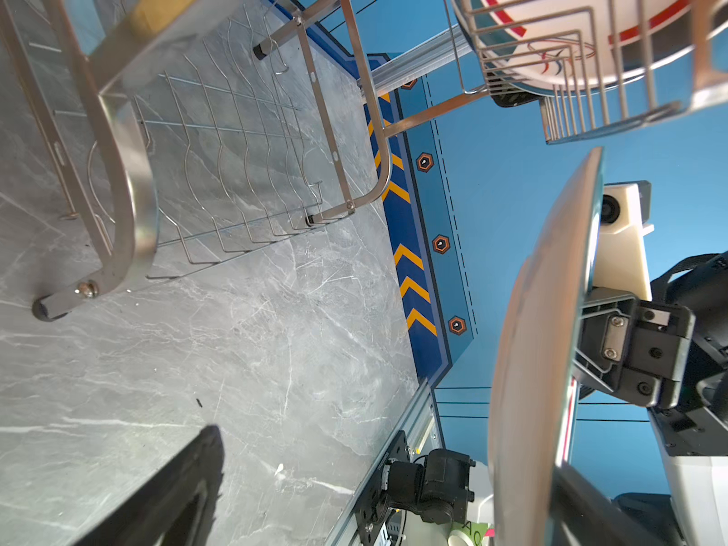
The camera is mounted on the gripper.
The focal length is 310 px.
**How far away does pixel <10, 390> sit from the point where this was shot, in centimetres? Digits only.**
18.5

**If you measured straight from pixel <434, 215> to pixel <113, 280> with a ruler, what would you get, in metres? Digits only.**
0.701

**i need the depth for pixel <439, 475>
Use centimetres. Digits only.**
47.0

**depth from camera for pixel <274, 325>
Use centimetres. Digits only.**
37.7

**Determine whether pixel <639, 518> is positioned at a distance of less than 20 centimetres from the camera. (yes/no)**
No

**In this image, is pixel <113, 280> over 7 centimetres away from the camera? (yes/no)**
Yes

